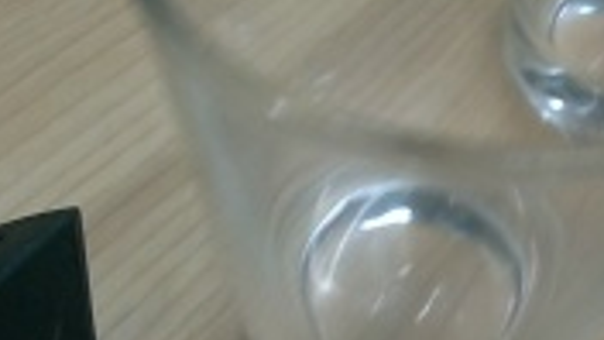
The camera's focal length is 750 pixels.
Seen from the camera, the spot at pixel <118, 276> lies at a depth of 15.2 centimeters.
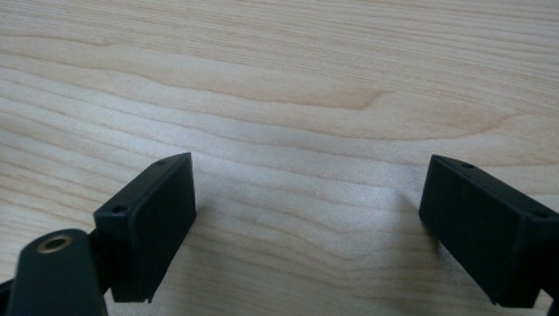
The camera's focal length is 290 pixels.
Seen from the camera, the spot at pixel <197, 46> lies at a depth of 15.9 centimeters.
